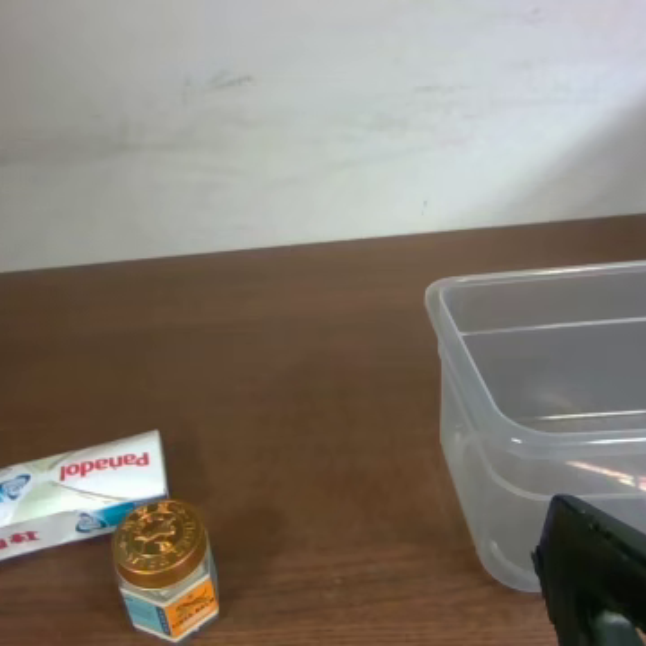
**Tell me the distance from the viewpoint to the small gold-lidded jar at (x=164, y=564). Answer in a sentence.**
The camera's distance to the small gold-lidded jar at (x=164, y=564) comes out to 23.4 cm.

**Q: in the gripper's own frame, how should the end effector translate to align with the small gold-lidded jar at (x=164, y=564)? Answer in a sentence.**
To point right at the small gold-lidded jar at (x=164, y=564), I need to shift 4.0 cm to the left and 11.7 cm down.

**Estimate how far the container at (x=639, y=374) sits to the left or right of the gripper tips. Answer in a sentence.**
The horizontal offset in the image from the tool tip to the container at (x=639, y=374) is 21.1 cm to the right.

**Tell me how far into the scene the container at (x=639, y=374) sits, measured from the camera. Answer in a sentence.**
Looking through the camera, the container at (x=639, y=374) is about 32.4 cm away.

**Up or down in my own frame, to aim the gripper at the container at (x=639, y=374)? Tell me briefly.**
The gripper should go down.

